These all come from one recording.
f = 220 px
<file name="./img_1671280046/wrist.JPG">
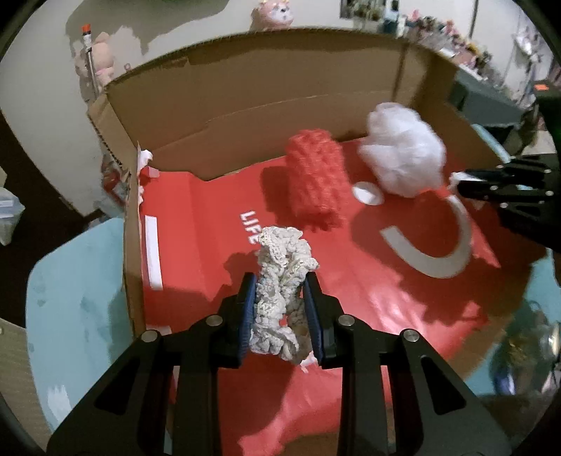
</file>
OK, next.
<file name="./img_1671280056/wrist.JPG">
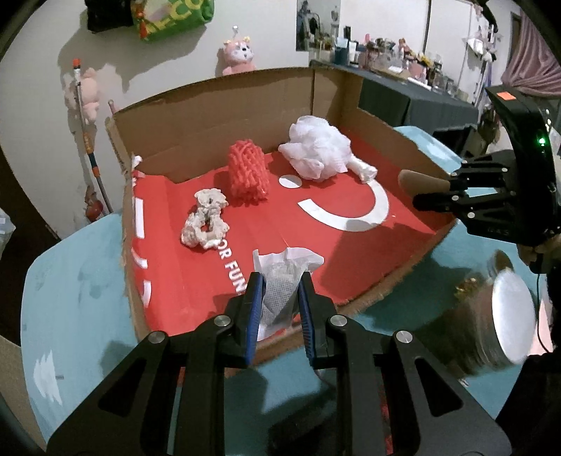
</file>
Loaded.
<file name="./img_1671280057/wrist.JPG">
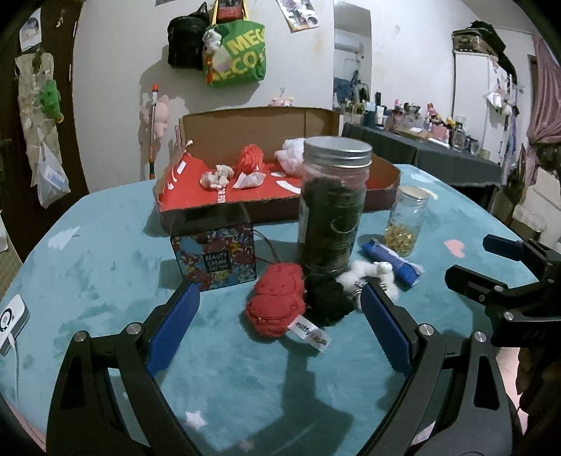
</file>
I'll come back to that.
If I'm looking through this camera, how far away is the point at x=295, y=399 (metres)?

0.109 m.

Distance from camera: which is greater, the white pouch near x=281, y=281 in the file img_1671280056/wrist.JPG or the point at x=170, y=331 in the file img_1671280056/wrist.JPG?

The point at x=170, y=331 in the file img_1671280056/wrist.JPG.

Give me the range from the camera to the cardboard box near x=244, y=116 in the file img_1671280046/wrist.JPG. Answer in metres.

0.171 m.

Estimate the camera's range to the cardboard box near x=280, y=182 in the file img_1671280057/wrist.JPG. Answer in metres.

0.399 m.

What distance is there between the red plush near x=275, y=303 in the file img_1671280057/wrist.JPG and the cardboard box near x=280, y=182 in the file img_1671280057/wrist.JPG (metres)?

0.282 m.

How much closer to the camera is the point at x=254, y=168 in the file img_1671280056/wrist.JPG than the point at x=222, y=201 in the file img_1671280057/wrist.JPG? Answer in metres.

0.102 m.

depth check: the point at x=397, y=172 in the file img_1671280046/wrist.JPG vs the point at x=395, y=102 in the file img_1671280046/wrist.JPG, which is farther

The point at x=395, y=102 in the file img_1671280046/wrist.JPG.

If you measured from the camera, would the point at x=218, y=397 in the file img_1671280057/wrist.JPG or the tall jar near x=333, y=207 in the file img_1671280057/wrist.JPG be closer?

The point at x=218, y=397 in the file img_1671280057/wrist.JPG.

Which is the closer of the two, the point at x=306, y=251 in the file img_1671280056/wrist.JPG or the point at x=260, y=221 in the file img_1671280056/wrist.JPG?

The point at x=306, y=251 in the file img_1671280056/wrist.JPG.

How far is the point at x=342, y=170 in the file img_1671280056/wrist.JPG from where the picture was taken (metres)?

0.270 m.

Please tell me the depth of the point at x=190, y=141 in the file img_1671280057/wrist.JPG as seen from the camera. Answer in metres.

0.411 m.

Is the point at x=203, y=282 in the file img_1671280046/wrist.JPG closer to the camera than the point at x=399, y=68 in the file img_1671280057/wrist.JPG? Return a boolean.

True

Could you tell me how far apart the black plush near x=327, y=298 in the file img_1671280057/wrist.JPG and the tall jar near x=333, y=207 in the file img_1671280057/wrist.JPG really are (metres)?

0.071 m.

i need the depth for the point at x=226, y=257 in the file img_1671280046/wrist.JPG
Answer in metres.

0.173 m.

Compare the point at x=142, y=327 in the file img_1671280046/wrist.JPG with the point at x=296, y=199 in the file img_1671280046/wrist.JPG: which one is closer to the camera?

The point at x=142, y=327 in the file img_1671280046/wrist.JPG.

